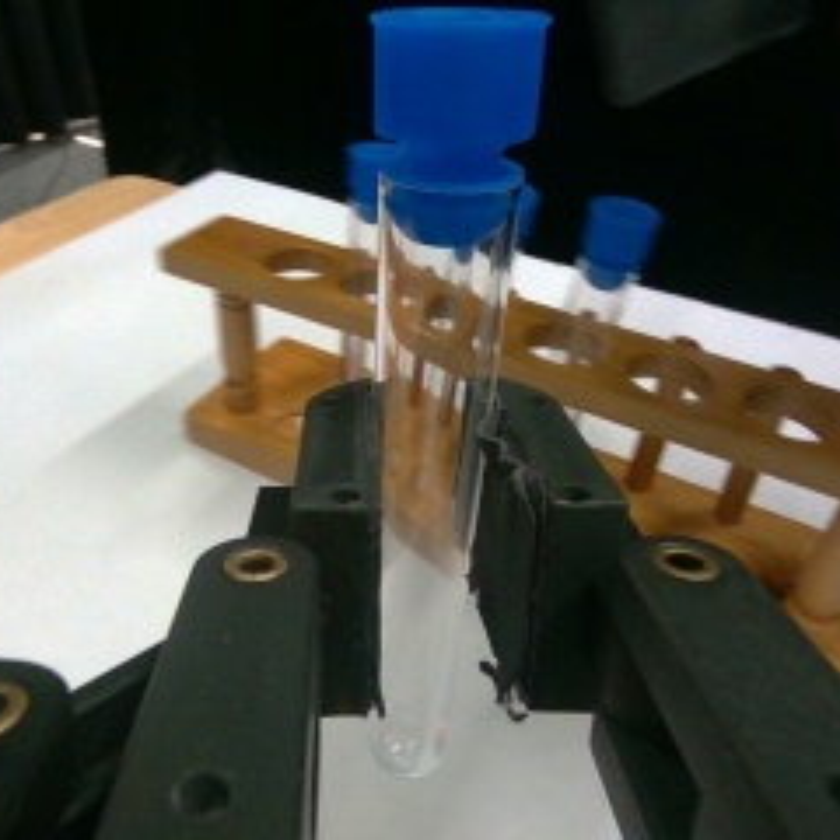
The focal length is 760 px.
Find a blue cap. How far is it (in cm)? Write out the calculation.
Location: (624, 222)
Edges: (611, 290), (627, 200)
Apparent size = √((627 − 611)² + (290 − 200)²) = 91 px
Physical size ≈ 2.3 cm
Depth = focal length × physical size / apparent size = 760 × 2.3 / 91 = 19.2 cm
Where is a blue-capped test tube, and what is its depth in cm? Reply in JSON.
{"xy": [460, 57], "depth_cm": 5.6}
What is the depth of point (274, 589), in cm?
6.9
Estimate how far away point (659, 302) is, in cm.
40.4
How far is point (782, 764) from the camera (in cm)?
4.9
